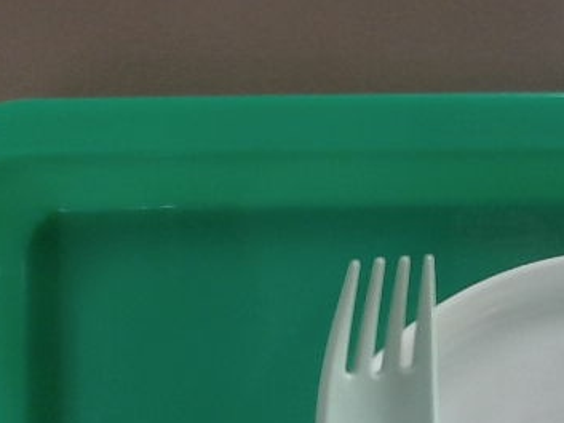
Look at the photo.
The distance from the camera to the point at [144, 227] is 21 centimetres.
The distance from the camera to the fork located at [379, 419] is 15 centimetres.
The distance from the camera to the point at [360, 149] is 18 centimetres.
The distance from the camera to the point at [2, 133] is 18 centimetres.
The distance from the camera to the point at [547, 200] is 20 centimetres.
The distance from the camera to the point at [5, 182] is 19 centimetres.
